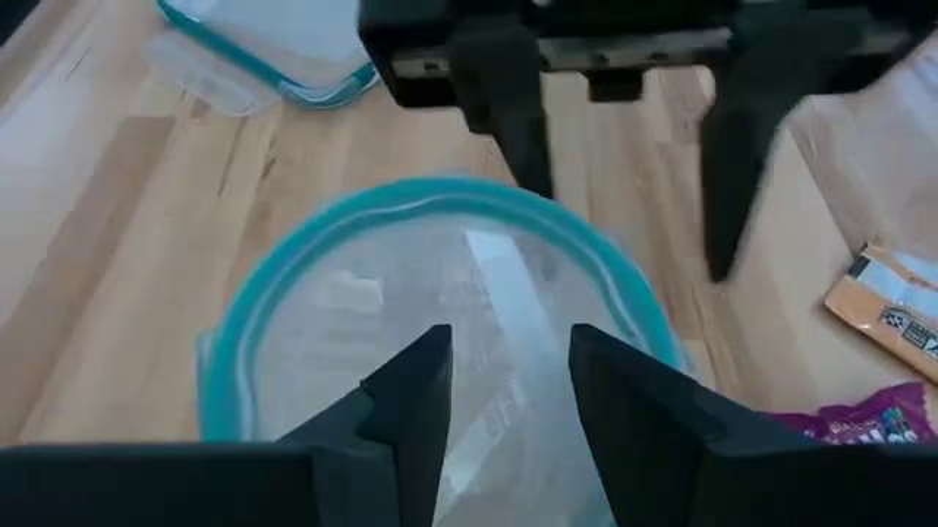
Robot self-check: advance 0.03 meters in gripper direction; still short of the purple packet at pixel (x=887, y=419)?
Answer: Yep.
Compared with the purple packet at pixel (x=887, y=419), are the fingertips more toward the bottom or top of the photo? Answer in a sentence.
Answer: The fingertips are nearer the top of the photo than the purple packet at pixel (x=887, y=419).
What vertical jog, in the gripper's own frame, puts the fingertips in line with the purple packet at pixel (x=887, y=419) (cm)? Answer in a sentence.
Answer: In the gripper's own frame, the vertical correction needed to align with the purple packet at pixel (x=887, y=419) is 6.3 centimeters down.
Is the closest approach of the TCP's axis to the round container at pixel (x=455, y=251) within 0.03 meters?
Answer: Yep.
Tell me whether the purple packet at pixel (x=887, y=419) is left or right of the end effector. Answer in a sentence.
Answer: Relative to the end effector, the purple packet at pixel (x=887, y=419) falls on the right.
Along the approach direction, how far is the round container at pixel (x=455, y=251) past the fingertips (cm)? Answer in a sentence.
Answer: Along where the gripper points, the separation between its tips and the round container at pixel (x=455, y=251) is 5.9 centimeters.
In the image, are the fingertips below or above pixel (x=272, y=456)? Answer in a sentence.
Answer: In the image, the fingertips are above pixel (x=272, y=456).
